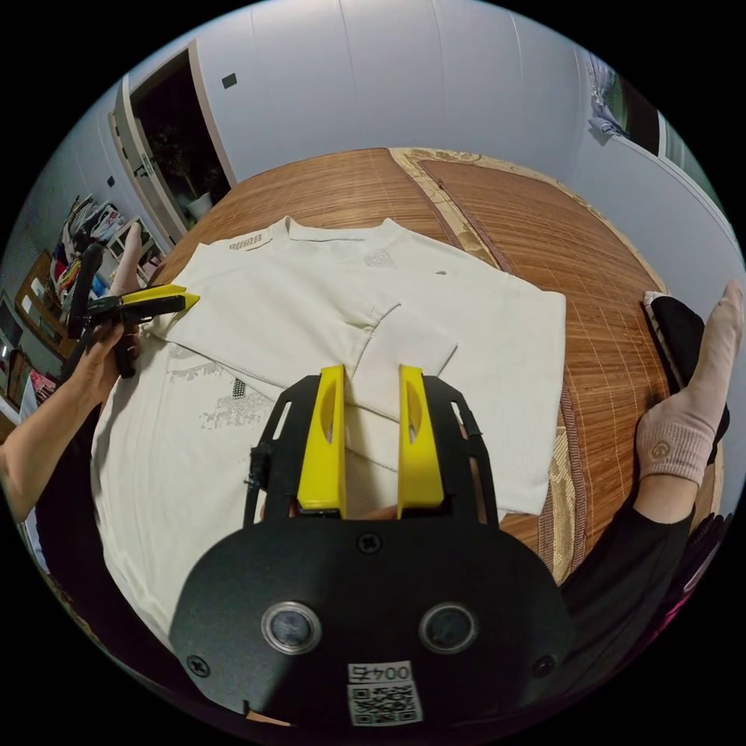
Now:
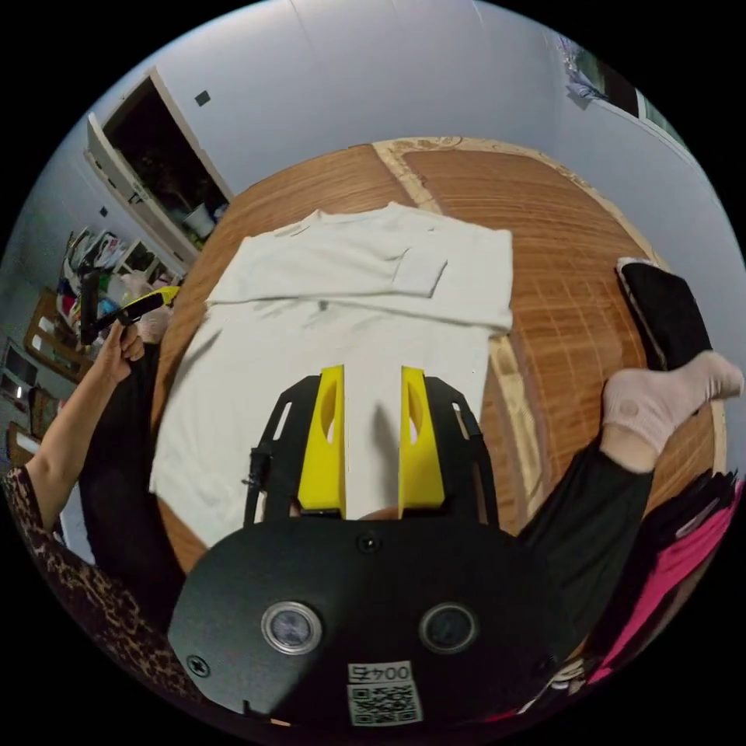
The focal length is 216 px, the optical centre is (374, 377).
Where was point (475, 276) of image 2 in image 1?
[508, 285]
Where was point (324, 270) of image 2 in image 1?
[310, 256]
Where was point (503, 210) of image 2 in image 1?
[528, 224]
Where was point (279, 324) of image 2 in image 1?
[239, 317]
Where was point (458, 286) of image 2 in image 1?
[487, 294]
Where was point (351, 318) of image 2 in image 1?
[335, 319]
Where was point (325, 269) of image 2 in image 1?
[312, 255]
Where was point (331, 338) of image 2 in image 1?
[301, 343]
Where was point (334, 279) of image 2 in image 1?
[320, 267]
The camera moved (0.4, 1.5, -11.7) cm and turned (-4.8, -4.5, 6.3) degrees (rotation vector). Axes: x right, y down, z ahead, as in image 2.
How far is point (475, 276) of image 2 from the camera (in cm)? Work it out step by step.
Same point in image 1: (508, 285)
Lens distortion: too large to triangulate
Depth by eye ≈ 33.5 cm
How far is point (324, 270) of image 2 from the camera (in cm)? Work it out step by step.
Same point in image 1: (310, 256)
Lens distortion: too large to triangulate
Depth by eye ≈ 42.2 cm
